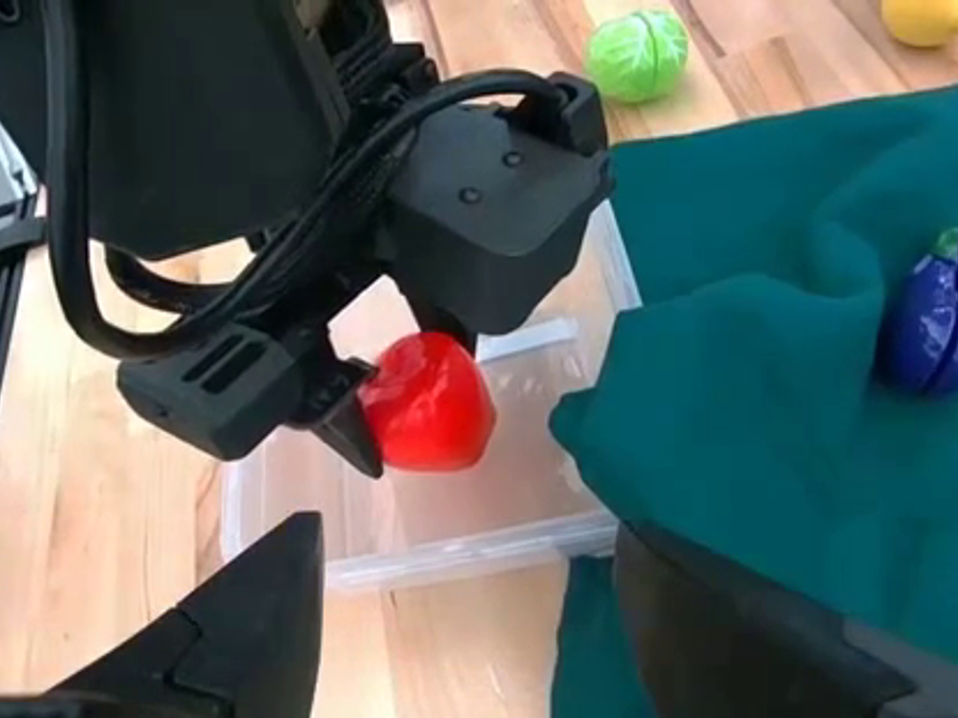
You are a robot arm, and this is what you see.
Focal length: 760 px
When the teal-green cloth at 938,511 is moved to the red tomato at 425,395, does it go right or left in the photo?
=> Left.
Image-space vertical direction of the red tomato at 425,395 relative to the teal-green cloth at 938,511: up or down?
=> Up.
